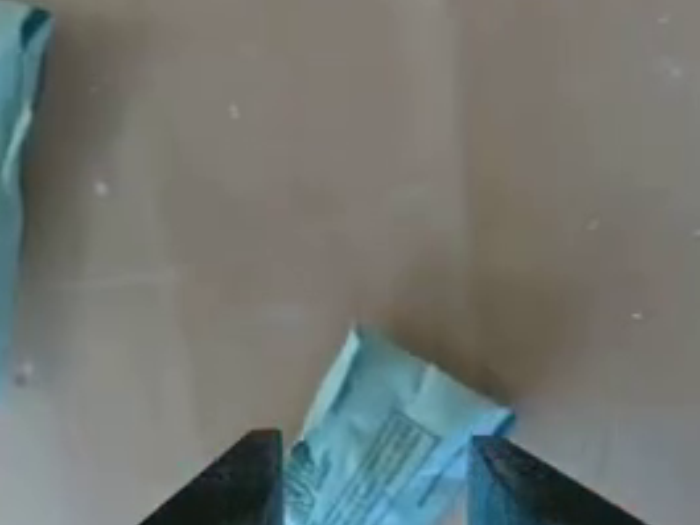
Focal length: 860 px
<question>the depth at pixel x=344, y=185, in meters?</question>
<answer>I'd say 0.125 meters.</answer>
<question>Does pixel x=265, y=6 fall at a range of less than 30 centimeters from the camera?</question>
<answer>Yes.</answer>
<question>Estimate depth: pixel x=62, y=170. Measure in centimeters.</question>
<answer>Depth: 12.9 centimeters.</answer>
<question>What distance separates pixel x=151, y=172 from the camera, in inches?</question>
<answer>It's 5.0 inches away.</answer>
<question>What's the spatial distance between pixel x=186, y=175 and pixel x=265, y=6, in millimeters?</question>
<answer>Estimated: 26 millimeters.</answer>
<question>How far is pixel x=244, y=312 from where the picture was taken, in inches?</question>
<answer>I'd say 5.1 inches.</answer>
